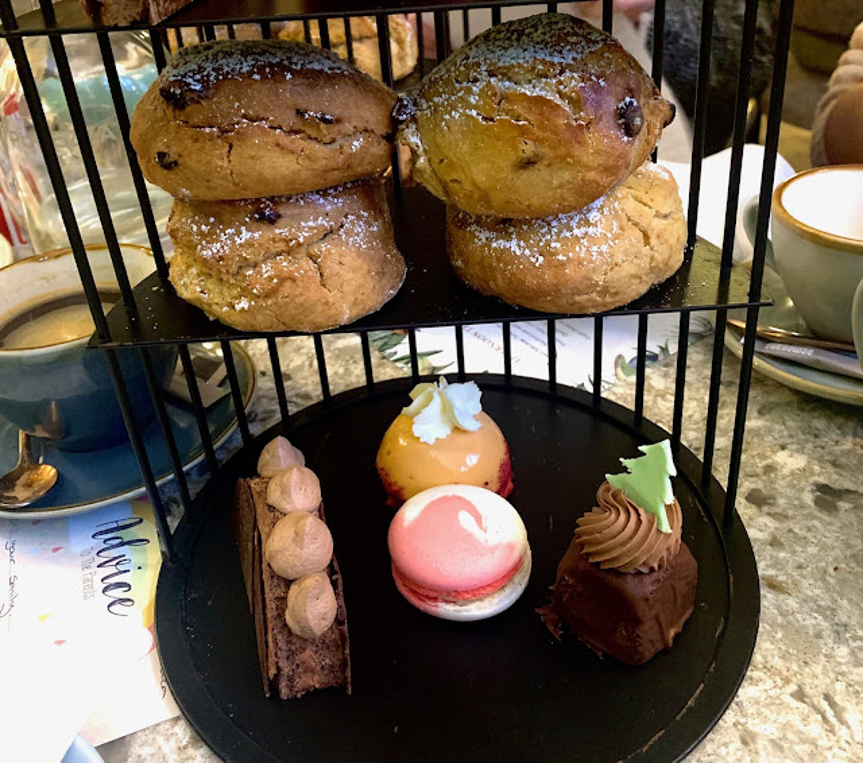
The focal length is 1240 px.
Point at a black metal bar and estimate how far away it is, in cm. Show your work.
Location: (92, 165)
Edges: (43, 0), (132, 316)
Apparent size = √((132 − 43)² + (316 − 0)²) = 328 px
Actual size ≈ 9.0 cm
Depth = focal length × actual size ÷ apparent size = 1240 × 9.0 ÷ 328 = 34.0 cm
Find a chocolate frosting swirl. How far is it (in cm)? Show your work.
Location: (627, 534)
Edges: (577, 523), (678, 545)
Apparent size = √((678 − 577)² + (545 − 523)²) = 103 px
Actual size ≈ 2.9 cm
Depth = focal length × actual size ÷ apparent size = 1240 × 2.9 ÷ 103 = 34.9 cm
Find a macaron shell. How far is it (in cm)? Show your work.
Location: (478, 604)
Edges: (417, 608), (526, 587)
Apparent size = √((526 − 417)² + (608 − 587)²) = 111 px
Actual size ≈ 3.3 cm
Depth = focal length × actual size ÷ apparent size = 1240 × 3.3 ÷ 111 = 36.9 cm
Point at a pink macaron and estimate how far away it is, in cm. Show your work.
Location: (459, 553)
Edges: (393, 521), (526, 585)
Apparent size = √((526 − 393)² + (585 − 521)²) = 148 px
Actual size ≈ 4.4 cm
Depth = focal length × actual size ÷ apparent size = 1240 × 4.4 ÷ 148 = 36.9 cm
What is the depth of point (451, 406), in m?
0.402
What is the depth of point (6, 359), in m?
0.393
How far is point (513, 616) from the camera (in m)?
0.374
